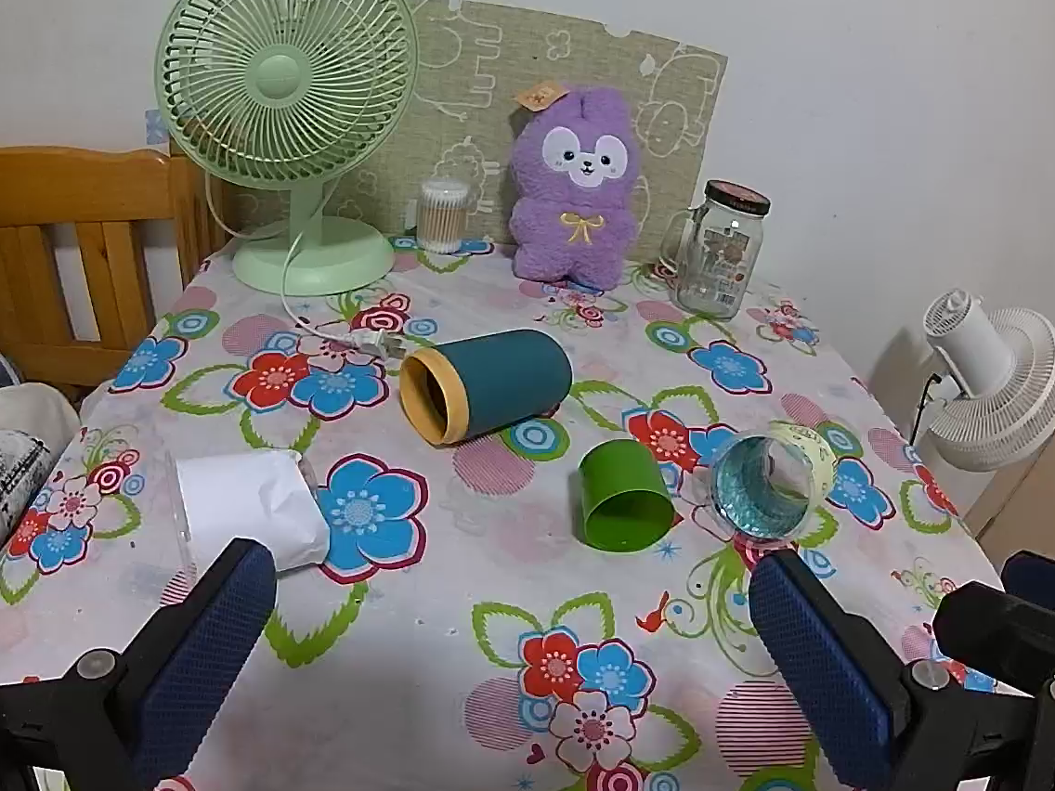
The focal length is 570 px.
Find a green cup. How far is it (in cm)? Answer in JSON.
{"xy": [630, 468], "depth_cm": 31.1}
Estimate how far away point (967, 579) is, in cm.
31.7
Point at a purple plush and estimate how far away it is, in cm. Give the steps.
Location: (573, 162)
Edges: (519, 187), (633, 188)
Span in pixels = √((633 − 519)² + (188 − 187)²) = 114 px
True span ≈ 12.2 cm
Distance = focal length × true span / span in pixels = 570 × 12.2 / 114 = 61.0 cm
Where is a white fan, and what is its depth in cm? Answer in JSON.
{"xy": [996, 346], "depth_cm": 60.8}
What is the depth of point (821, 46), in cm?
54.8
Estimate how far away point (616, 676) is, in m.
0.255
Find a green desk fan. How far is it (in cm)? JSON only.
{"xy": [289, 48], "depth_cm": 35.1}
